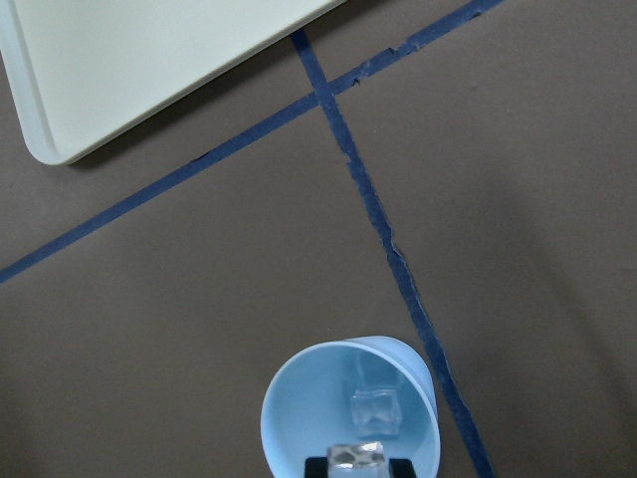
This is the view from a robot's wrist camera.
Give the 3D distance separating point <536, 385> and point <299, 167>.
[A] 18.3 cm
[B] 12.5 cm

[A]

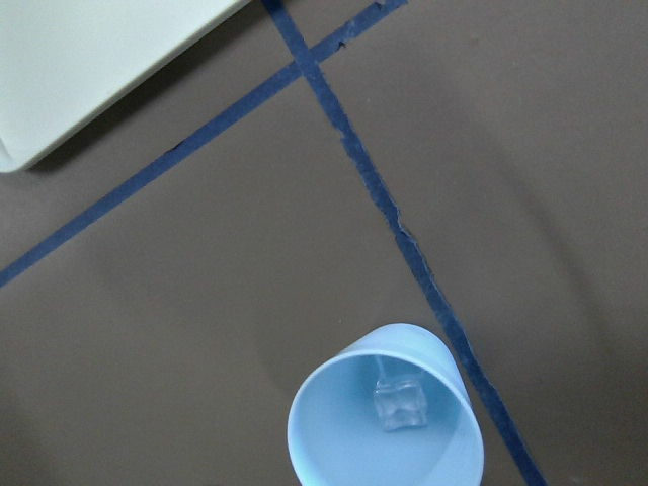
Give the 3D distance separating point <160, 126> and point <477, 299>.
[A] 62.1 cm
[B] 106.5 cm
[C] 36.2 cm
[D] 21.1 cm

[D]

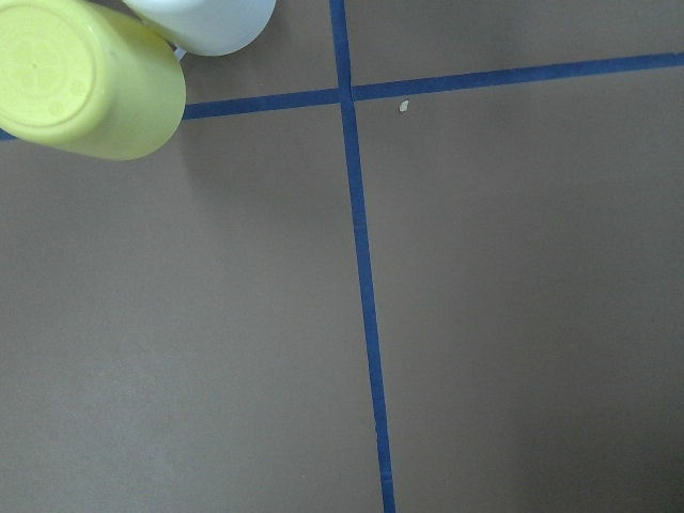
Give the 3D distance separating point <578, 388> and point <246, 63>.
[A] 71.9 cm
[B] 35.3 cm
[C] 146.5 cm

[B]

